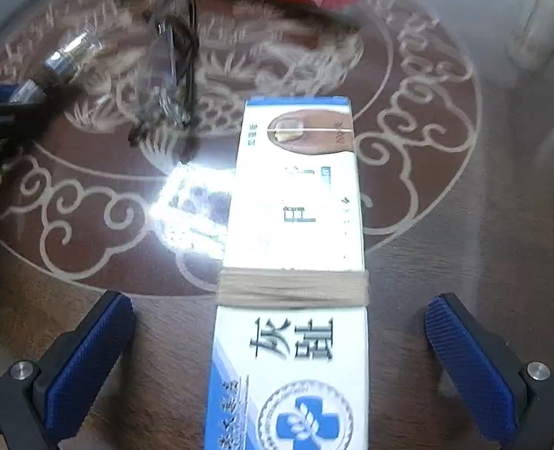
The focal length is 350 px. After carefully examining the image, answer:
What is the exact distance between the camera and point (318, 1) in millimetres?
204

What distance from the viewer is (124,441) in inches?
3.95

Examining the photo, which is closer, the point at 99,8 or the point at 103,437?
the point at 103,437

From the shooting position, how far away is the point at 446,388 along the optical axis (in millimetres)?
109

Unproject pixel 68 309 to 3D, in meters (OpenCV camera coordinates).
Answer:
(-0.084, 0.036, 0.123)

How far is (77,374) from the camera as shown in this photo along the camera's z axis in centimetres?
7.7

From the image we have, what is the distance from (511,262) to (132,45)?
25.8cm

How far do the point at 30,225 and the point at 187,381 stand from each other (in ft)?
0.348

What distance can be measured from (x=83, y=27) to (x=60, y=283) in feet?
0.706

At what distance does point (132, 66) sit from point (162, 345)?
0.169m

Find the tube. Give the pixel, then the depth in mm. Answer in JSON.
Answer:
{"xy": [67, 60], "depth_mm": 184}

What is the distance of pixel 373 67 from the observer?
192 mm

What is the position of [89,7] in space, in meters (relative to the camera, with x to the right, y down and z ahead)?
(-0.171, -0.191, 0.238)

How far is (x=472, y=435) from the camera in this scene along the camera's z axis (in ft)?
0.326

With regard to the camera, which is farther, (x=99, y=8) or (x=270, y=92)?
(x=99, y=8)

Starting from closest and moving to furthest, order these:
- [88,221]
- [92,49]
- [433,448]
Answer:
[433,448], [88,221], [92,49]

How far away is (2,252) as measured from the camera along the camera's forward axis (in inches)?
5.25

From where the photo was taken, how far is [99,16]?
0.228 metres
